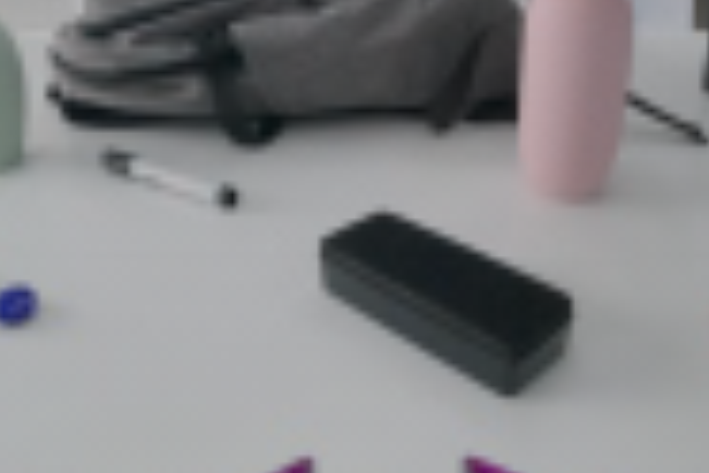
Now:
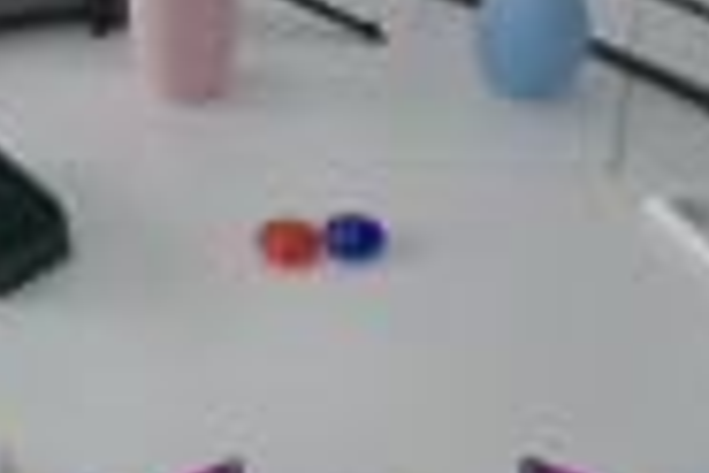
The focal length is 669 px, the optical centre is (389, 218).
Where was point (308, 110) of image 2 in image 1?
[688, 207]
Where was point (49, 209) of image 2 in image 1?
[559, 302]
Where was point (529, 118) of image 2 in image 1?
out of view
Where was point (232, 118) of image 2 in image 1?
[628, 215]
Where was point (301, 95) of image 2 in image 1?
[672, 193]
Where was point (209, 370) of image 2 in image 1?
out of view
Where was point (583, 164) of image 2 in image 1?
out of view
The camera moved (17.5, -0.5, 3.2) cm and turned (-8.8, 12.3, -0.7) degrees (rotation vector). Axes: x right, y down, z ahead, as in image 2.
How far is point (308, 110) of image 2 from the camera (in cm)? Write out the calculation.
Same point in image 1: (688, 207)
Lens distortion: too large to triangulate
Depth by eye ≈ 45.8 cm
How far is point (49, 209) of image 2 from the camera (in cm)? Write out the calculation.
Same point in image 1: (559, 302)
Lens distortion: too large to triangulate
Depth by eye ≈ 28.9 cm
